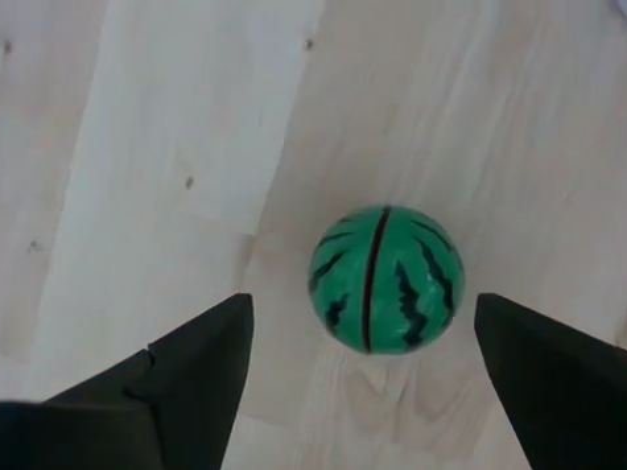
Operator: Could you tell me whether the dark-green striped round toy ball would fit into a gap 0.025 m wide? Yes or no?
Robot: No.
Operator: Could you estimate how far the dark-green striped round toy ball is from the camera (m)?
Robot: 0.156 m.
